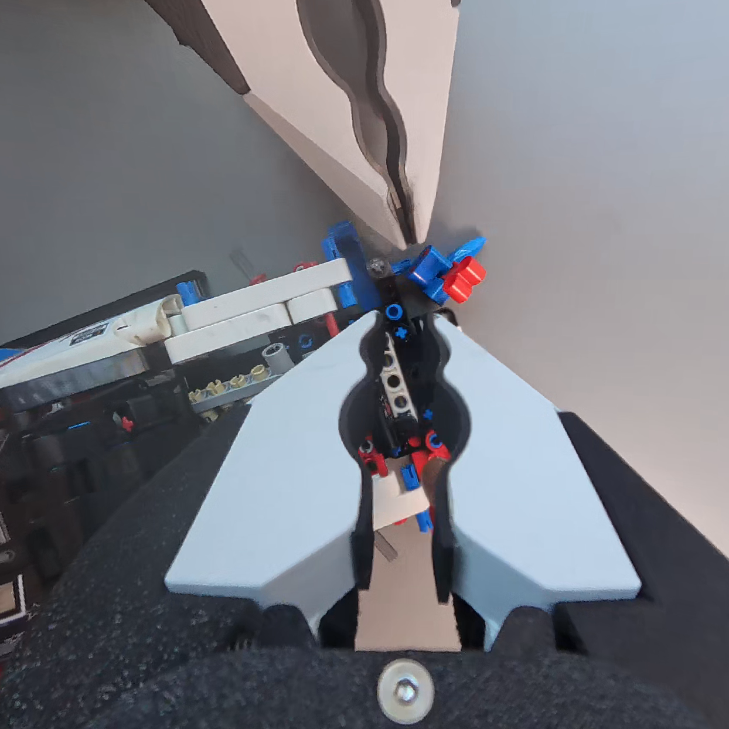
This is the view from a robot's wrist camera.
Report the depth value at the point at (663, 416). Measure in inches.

It's roughly 6.9 inches from the lens.

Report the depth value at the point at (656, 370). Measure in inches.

It's roughly 6.9 inches from the lens.

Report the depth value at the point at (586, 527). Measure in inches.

It's roughly 2.7 inches from the lens.

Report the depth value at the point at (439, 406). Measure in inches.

It's roughly 4.1 inches from the lens.

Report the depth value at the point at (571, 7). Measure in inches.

It's roughly 6.6 inches from the lens.

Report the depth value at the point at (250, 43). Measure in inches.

It's roughly 4.5 inches from the lens.

